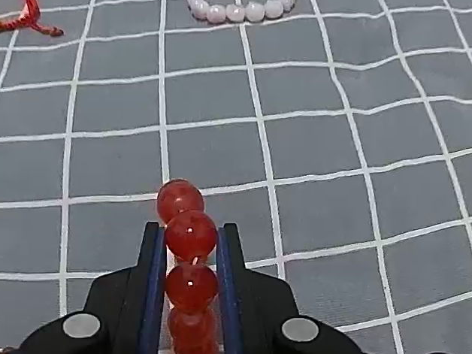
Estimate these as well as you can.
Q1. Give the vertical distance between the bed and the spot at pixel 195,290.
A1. The spot at pixel 195,290 is 81 mm above the bed.

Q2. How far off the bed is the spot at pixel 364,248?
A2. Relative to the bed, the height of the spot at pixel 364,248 is 0 mm.

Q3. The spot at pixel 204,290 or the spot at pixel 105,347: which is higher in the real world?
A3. Of the spot at pixel 204,290 and the spot at pixel 105,347, the spot at pixel 105,347 is higher.

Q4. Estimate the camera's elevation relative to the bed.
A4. The lens's height over the bed is 194 mm.

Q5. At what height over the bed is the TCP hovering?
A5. To bring its tips level with the bed, the hand must descend 68 mm.

